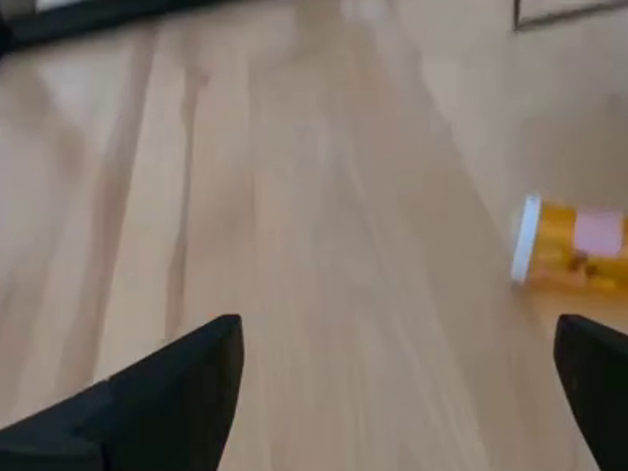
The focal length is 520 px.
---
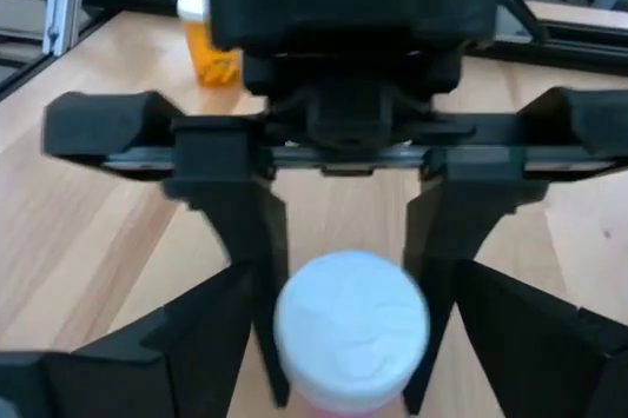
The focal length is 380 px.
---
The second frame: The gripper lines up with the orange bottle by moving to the left.
